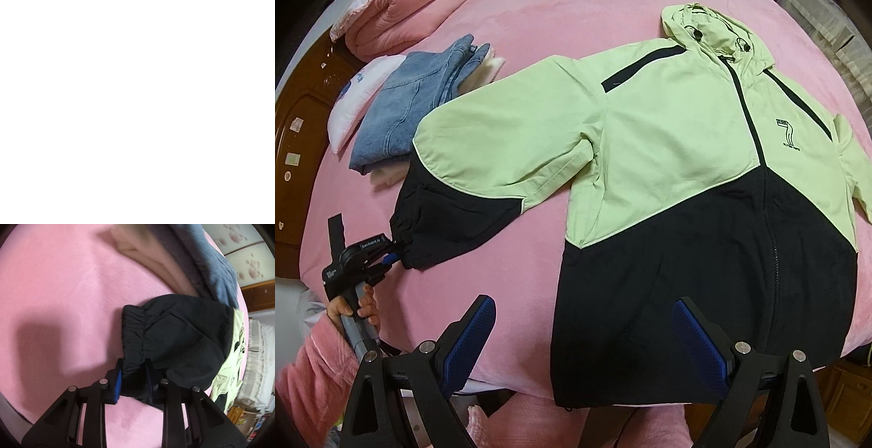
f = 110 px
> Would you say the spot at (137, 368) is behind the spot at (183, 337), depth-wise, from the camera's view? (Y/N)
N
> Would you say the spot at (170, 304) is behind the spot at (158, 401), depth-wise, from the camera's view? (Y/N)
Y
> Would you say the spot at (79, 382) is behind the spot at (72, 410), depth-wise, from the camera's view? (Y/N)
Y
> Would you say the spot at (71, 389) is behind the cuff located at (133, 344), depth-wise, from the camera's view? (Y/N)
N
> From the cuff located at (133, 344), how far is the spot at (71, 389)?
71 millimeters
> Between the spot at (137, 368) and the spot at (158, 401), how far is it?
44 millimeters
